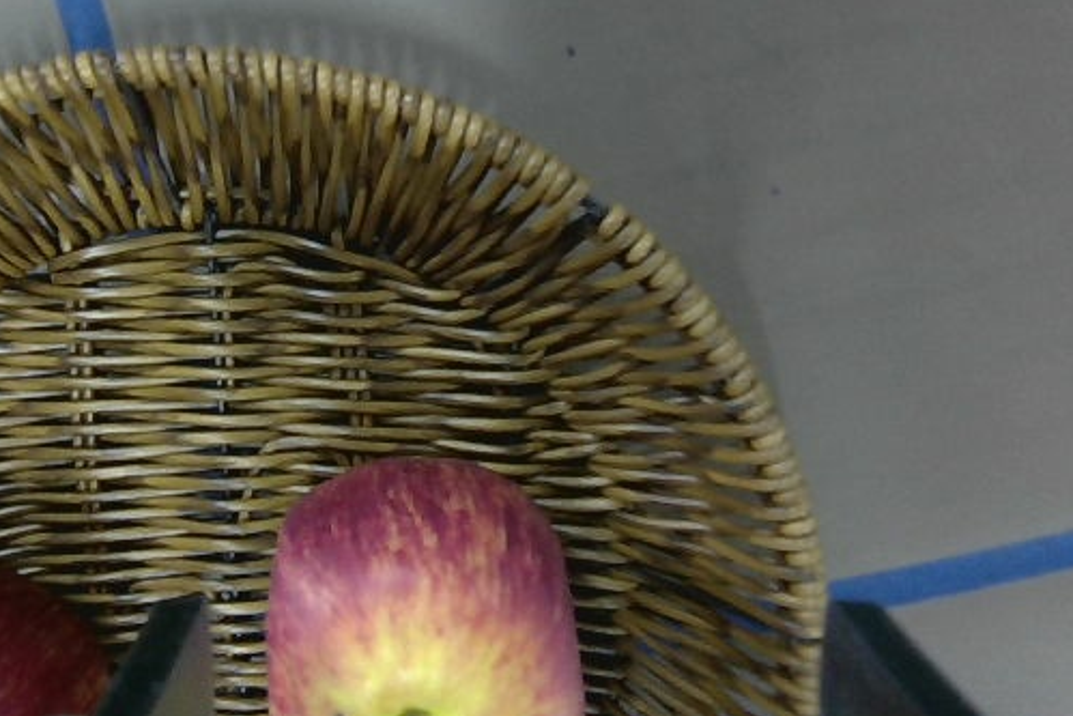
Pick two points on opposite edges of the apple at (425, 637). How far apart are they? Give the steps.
Real span ≈ 6.1 cm
Endpoints: (267, 637), (575, 637)
Apparent span = 575 - 267 = 308 px
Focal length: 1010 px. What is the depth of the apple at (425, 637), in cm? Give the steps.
Distance from the camera = focal length × real span / apparent span = 1010 × 6.1 / 308 = 20.0 cm
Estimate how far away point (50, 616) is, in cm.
22.3
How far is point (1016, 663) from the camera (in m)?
0.257
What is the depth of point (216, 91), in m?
0.196
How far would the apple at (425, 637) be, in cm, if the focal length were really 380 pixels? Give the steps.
Distance from the camera = focal length × real span / apparent span = 380 × 6.1 / 308 = 7.5 cm
